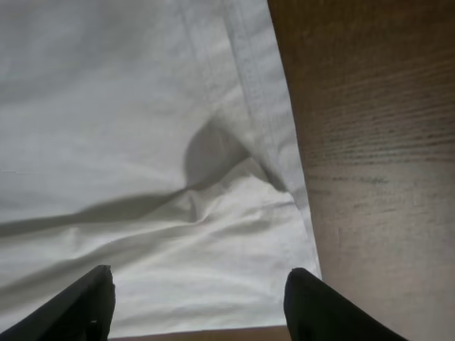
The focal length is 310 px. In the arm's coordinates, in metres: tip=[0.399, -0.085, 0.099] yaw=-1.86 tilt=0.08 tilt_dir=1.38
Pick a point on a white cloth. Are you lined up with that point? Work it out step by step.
White cloth: at (89, 105)
Where the gripper would land: (214, 152)
Gap right in the image ≈ -0.076 m
Gap up in the image ≈ 0.028 m
Image right, in the arm's axes = (cos(yaw), sin(yaw)) = (cos(-1.86), sin(-1.86)) = (-0.285, -0.958)
Image up, in the arm's axes = (-sin(yaw), cos(yaw)) = (0.958, -0.285)
Move = gap right · image right + gap up · image up = -0.076 · (-0.285, -0.958) + 0.028 · (0.958, -0.285) = (0.048, 0.065) m
Target = tip + move = (0.399, -0.085) + (0.048, 0.065) = (0.447, -0.020) m
Length of the move = √(0.048² + 0.065²) = 0.081 m
Lined up (within 0.02 m)? 0.081 ≥ 0.02, so no
